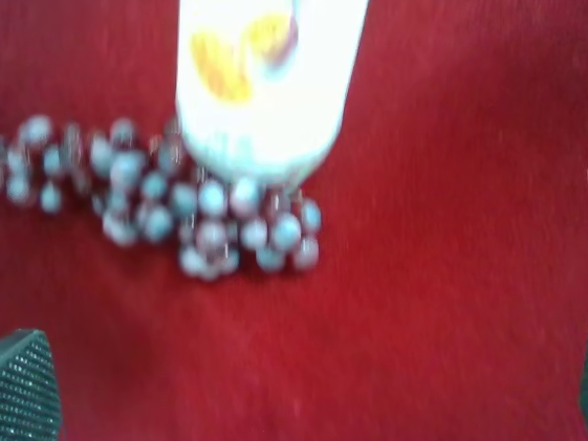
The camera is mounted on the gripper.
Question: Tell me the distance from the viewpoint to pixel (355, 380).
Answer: 37.7 centimetres

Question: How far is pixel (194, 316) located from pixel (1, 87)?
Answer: 21.4 centimetres

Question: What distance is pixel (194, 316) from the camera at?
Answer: 39.8 centimetres

